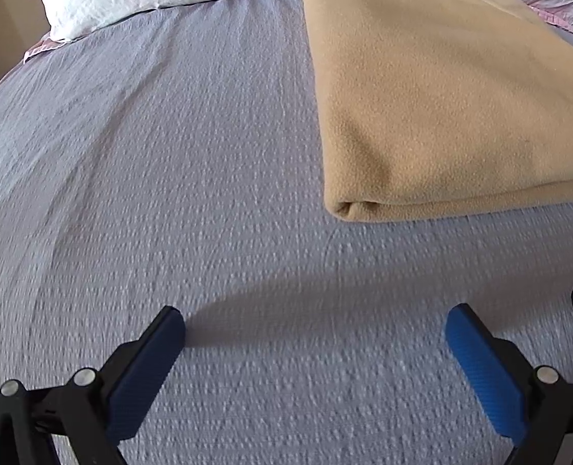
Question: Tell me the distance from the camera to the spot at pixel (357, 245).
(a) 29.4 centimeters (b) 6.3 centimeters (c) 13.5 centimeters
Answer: (c) 13.5 centimeters

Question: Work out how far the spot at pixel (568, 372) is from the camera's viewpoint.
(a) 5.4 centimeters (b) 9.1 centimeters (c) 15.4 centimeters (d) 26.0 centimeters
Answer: (b) 9.1 centimeters

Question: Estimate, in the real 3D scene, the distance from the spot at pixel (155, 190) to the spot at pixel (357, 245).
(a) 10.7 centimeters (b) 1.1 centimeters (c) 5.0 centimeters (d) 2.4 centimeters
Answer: (a) 10.7 centimeters

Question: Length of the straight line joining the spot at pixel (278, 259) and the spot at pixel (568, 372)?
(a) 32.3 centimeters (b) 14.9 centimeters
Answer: (b) 14.9 centimeters

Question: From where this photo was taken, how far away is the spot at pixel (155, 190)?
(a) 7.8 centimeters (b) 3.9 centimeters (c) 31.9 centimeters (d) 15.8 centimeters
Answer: (d) 15.8 centimeters

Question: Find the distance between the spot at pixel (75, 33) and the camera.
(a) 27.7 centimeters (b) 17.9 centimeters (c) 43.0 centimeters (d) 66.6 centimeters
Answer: (a) 27.7 centimeters

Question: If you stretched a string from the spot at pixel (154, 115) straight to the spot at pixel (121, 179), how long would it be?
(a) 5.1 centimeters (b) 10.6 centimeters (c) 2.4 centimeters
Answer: (a) 5.1 centimeters

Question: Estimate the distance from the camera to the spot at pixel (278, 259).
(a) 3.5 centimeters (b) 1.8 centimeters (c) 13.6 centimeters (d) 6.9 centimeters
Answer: (c) 13.6 centimeters

